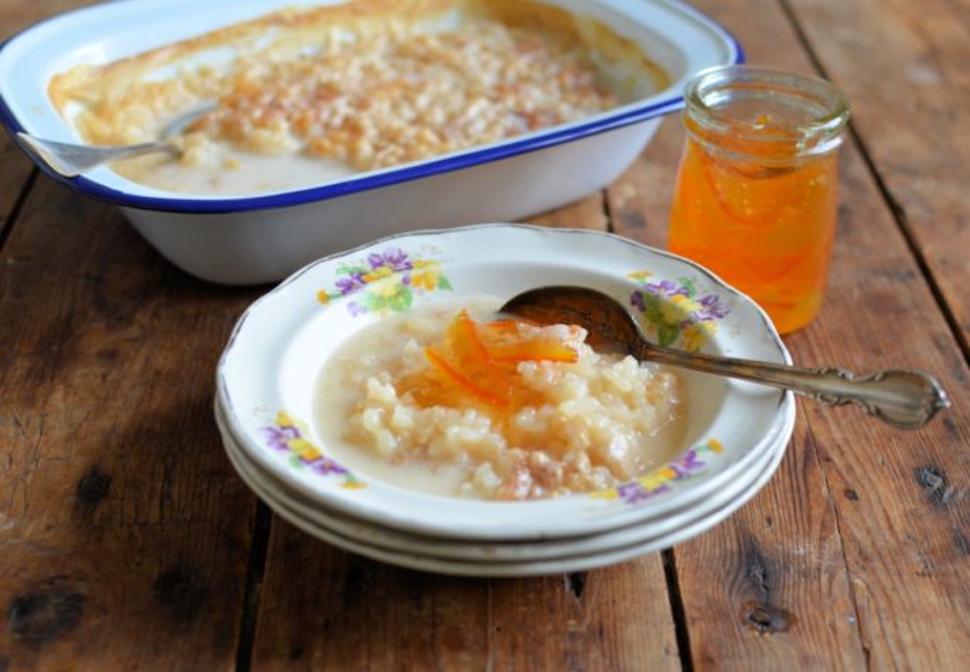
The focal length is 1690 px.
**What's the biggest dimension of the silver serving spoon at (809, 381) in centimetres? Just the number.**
16.6

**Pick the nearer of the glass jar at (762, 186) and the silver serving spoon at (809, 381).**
silver serving spoon

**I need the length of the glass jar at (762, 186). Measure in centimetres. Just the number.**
12.0

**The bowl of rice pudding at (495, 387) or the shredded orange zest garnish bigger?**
bowl of rice pudding

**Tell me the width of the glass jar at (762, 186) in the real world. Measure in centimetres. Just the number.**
7.2

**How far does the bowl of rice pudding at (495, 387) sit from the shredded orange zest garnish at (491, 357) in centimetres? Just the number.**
1.6

